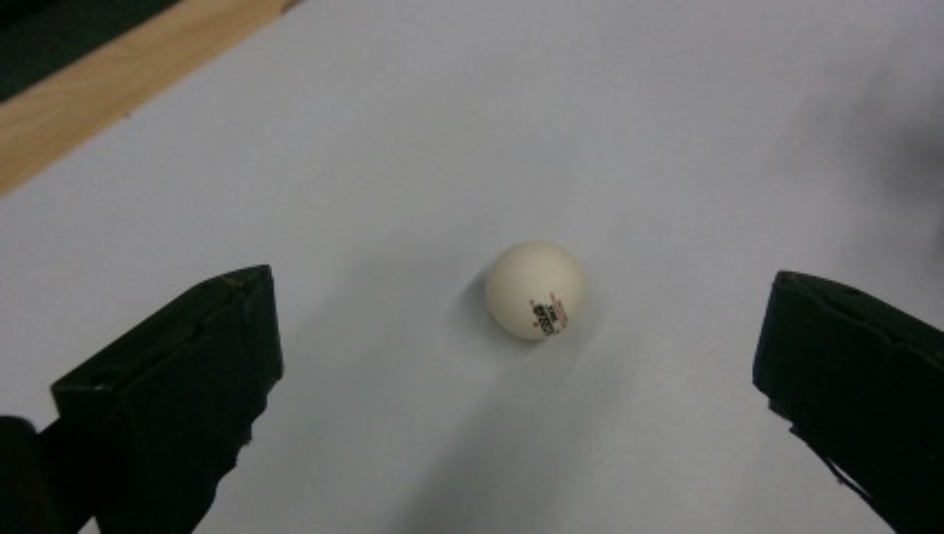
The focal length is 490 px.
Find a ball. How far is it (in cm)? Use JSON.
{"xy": [535, 290], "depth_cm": 18.0}
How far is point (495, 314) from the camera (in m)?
0.19
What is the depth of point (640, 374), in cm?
20.1
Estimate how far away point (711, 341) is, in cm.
20.9
